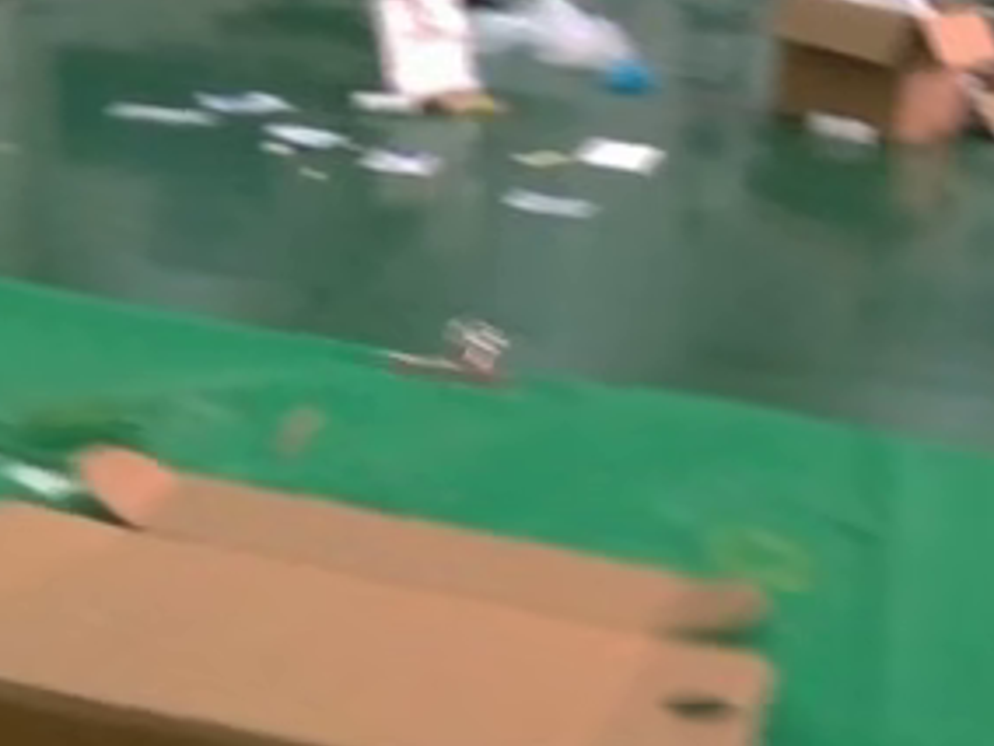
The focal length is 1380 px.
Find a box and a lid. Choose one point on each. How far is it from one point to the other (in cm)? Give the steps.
Box: at (869, 64), depth ≈ 405.1 cm
Lid: at (404, 681), depth ≈ 45.7 cm
Gap in the image plane ≈ 115.5 cm
Depth gap = 405.1 - 45.7 = 359.4 cm
Total distance = √(gap in the image plane² + depth gap²) = √(115.5² + 359.4²) = 377.5 cm
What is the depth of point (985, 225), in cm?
353.0
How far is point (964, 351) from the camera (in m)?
2.833
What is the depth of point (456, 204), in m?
3.301
